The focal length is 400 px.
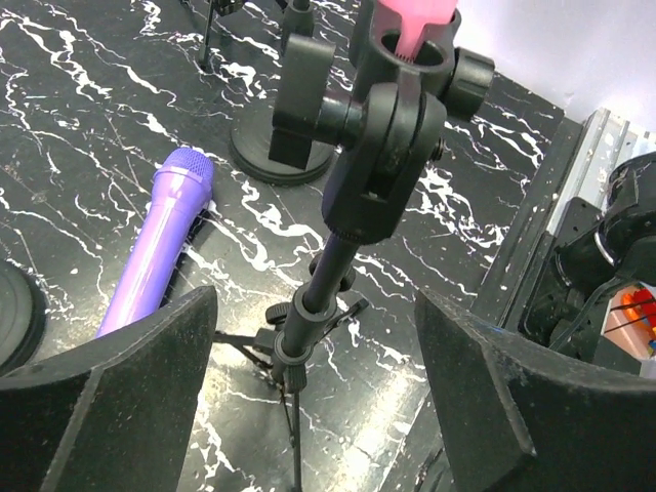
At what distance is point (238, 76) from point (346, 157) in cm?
42.3

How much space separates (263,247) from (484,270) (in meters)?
0.216

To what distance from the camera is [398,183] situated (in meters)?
0.087

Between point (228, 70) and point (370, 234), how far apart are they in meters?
0.432

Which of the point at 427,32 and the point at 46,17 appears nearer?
the point at 427,32

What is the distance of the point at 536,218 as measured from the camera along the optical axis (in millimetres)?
446

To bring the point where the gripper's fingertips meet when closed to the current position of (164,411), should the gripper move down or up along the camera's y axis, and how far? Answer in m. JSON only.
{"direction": "down", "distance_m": 0.025}

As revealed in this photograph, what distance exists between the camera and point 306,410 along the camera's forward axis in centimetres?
30.4

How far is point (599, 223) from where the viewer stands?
35.7 centimetres

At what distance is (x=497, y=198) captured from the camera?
0.444 meters

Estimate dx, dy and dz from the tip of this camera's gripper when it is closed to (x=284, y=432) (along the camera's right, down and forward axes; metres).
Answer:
(-0.025, 0.116, 0.145)

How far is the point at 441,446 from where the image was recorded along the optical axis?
314 mm

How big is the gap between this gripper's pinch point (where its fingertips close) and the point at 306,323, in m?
0.024

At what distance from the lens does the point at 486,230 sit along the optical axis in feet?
1.375

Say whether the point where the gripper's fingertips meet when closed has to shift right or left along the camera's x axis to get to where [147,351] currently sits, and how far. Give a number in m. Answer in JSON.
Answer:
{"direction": "left", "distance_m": 0.039}

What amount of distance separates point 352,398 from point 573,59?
524 mm

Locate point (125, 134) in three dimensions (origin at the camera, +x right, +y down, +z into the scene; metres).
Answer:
(-0.192, -0.113, 0.393)

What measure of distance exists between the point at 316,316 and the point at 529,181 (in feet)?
1.318

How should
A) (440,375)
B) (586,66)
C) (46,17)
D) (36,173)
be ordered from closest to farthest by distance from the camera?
(440,375)
(36,173)
(46,17)
(586,66)

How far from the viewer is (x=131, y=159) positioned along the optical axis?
0.381 meters

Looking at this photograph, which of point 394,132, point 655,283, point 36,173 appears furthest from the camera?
point 36,173

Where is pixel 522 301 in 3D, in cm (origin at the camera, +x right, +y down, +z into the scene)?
(19.7, 5.1, 39.0)

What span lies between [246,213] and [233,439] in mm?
192

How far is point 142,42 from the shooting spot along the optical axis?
45.8 cm

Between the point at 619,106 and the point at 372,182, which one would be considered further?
the point at 619,106

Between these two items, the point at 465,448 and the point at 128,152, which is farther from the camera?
the point at 128,152

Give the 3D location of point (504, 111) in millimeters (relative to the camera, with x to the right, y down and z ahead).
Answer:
(240, -180, 518)
